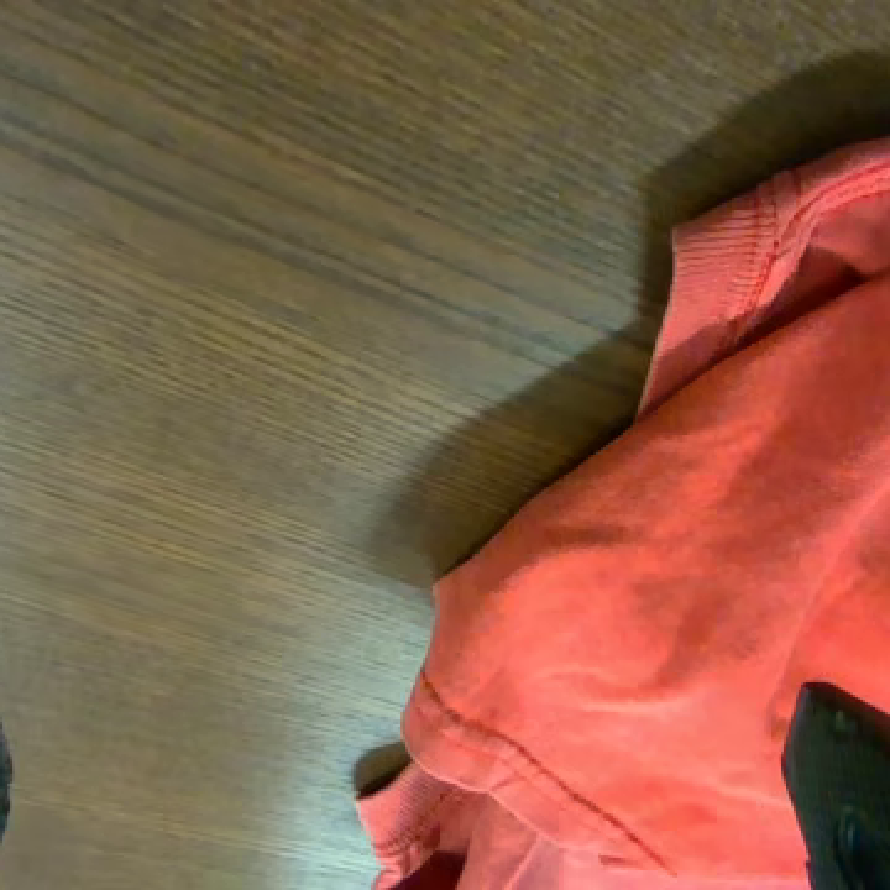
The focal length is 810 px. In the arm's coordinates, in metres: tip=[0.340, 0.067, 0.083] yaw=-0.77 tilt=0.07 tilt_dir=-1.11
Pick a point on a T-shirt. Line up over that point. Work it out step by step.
T-shirt: at (737, 522)
Spot straight below the gripper: (370, 402)
Offset right in the picture ~ 0.080 m
Offset up in the picture ~ -0.021 m
Picture right, in the arm's axes = (cos(yaw), sin(yaw)) = (cos(-0.77), sin(-0.77)) = (0.718, -0.696)
Picture up, in the arm's axes = (-sin(yaw), cos(yaw)) = (0.696, 0.718)
Move = offset right * picture right + offset up * picture up = 0.080 * (0.718, -0.696) + (-0.021) * (0.696, 0.718) = (0.043, -0.071) m
Target = tip + move = (0.340, 0.067) + (0.043, -0.071) = (0.383, -0.004) m
Length of the move = sqrt(0.043**2 + (-0.071)**2) = 0.083 m
Already lined up (within 0.02 m)? 0.083 >= 0.02, so no
